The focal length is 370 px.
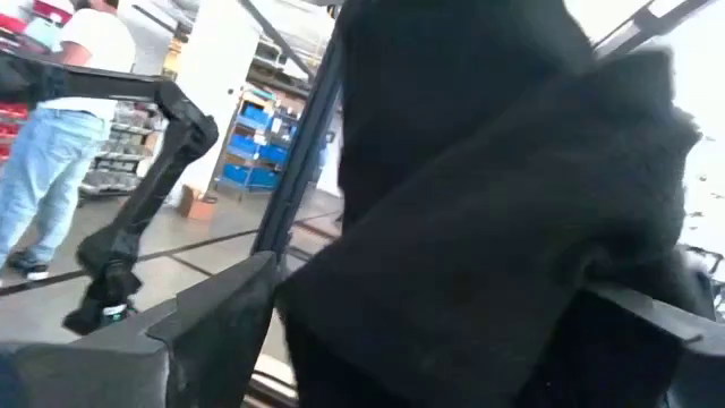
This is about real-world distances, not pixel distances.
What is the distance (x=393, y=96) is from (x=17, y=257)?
2832 millimetres

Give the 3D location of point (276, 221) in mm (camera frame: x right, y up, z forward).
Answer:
(-126, -23, 518)

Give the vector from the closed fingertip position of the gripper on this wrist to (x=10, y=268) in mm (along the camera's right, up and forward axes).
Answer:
(-2018, -335, 1939)

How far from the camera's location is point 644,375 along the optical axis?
6.9 centimetres

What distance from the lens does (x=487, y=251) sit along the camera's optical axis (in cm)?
7.4

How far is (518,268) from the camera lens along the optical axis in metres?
0.074

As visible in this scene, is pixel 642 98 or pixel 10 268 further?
pixel 10 268

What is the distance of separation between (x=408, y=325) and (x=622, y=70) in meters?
0.066

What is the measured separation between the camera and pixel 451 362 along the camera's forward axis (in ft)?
0.241

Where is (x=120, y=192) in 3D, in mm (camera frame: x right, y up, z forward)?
(-2401, 131, 3551)

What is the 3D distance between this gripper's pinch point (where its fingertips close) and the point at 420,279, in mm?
35

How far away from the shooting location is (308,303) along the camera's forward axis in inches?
3.01

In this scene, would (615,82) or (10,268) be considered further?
(10,268)

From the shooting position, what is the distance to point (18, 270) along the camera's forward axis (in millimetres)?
2051

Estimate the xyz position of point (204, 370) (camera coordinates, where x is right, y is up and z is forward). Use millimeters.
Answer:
(-32, -33, 72)

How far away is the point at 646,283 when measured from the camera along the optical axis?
8.0 cm

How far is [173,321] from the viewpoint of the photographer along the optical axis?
2.57 inches

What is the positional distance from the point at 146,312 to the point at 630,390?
96mm

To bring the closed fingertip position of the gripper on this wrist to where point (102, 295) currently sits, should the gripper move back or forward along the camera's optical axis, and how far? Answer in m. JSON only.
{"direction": "forward", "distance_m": 0.466}

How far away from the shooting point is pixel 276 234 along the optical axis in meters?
0.519

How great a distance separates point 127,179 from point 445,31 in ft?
13.999

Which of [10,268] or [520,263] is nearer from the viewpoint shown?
[520,263]

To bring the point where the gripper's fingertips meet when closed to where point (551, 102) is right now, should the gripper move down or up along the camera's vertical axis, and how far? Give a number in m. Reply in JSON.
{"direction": "up", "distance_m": 0.040}

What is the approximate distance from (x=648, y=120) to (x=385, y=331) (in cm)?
6.8
